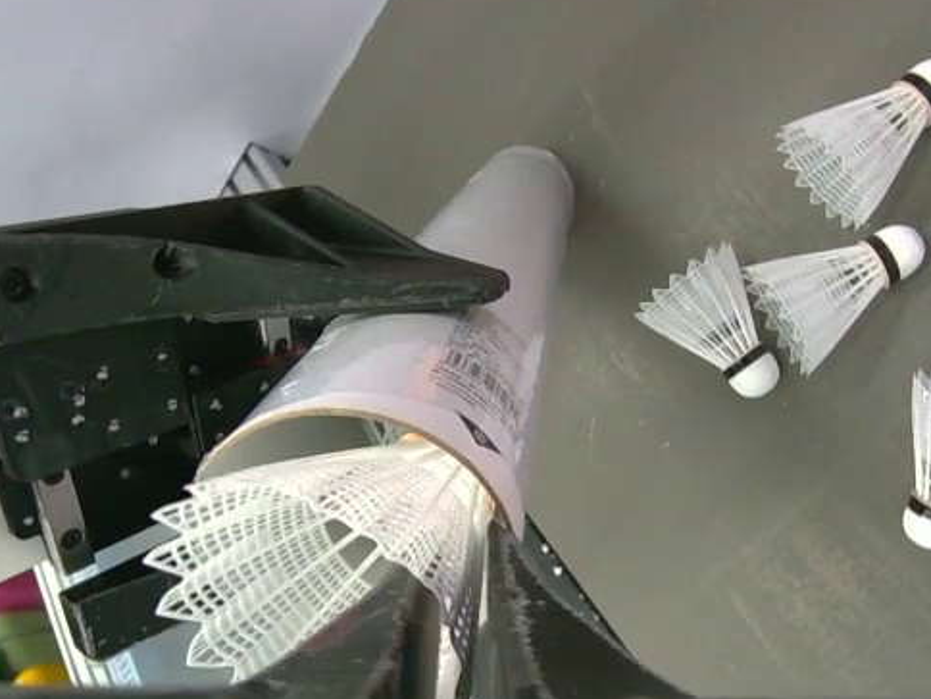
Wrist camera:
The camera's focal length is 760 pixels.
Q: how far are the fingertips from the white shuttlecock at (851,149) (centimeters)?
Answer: 31
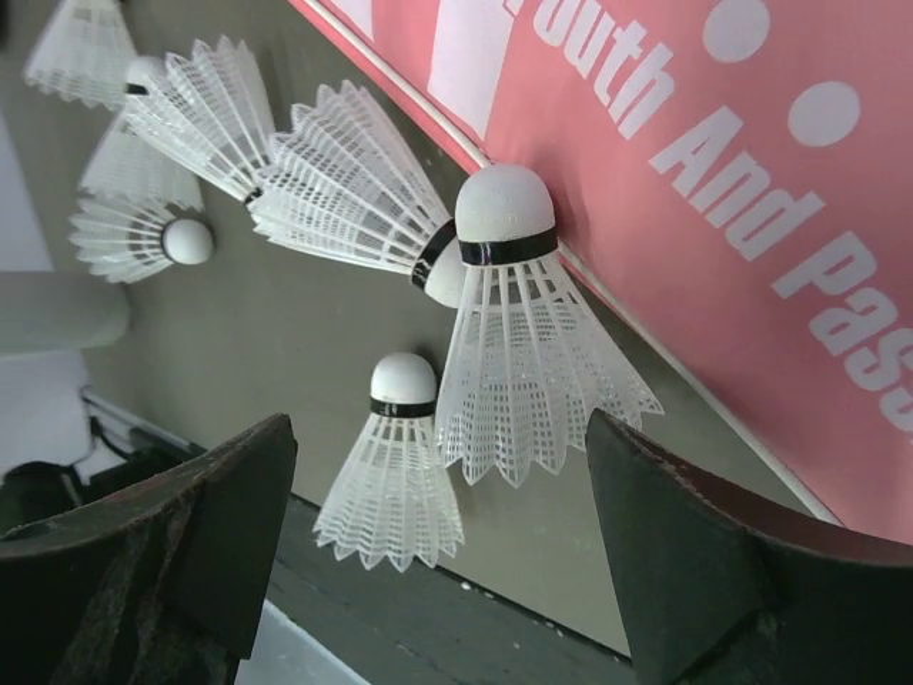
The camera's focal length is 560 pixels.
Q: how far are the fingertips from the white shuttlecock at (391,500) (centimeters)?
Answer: 8
